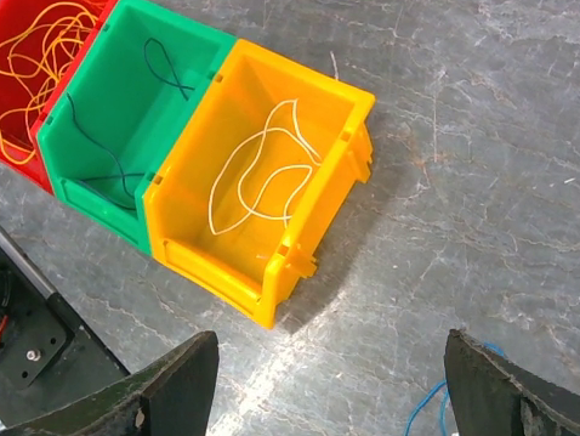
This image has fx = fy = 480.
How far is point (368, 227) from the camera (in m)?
0.388
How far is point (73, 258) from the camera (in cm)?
44.7
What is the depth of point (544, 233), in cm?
35.6
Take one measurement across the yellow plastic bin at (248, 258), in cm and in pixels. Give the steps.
Real size ≈ 18.1 cm
Opposite edges: (198, 283), (324, 76)
Size in the image = √((324 − 198)² + (283 − 76)²) = 242 px
